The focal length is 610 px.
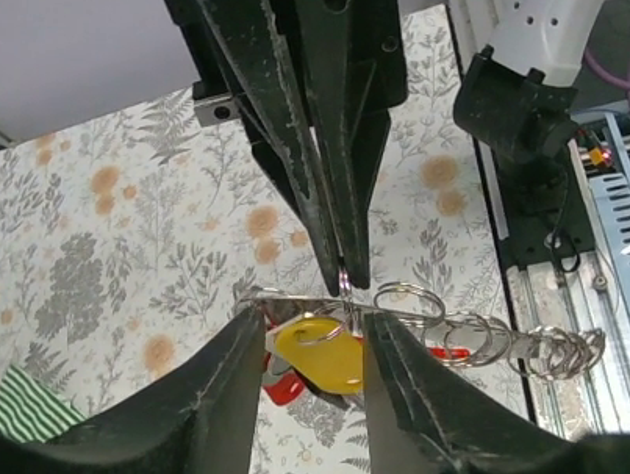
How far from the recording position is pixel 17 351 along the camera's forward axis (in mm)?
740

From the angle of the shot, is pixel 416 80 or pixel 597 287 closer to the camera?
pixel 597 287

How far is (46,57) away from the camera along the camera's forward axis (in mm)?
855

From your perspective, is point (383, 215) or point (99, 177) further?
point (99, 177)

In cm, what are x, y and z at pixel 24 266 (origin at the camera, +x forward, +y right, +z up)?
(80.5, -38.4, -3.9)

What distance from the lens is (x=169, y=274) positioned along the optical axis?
0.70 meters

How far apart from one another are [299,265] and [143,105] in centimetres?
38.3

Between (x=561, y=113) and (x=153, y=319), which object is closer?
(x=561, y=113)

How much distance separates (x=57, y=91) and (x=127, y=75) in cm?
11.5

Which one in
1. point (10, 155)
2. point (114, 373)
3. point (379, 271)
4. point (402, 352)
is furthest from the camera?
point (10, 155)

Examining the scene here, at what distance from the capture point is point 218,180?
743mm

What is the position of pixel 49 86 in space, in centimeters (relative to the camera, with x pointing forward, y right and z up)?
(90.1, -39.2, 22.1)

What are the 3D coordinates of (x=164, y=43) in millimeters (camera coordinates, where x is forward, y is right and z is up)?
(842, -206, 267)

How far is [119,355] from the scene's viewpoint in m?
0.68

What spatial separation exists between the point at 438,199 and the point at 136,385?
14.74 inches

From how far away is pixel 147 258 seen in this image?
0.73m

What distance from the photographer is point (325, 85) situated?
0.17m

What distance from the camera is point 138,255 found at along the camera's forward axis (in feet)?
2.42

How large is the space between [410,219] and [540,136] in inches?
7.01

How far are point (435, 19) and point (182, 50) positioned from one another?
13.92 inches

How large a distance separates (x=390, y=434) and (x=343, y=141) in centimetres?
9.5

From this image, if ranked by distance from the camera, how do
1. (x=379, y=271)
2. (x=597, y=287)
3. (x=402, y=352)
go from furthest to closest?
(x=379, y=271), (x=597, y=287), (x=402, y=352)

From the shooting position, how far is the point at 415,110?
68.0cm
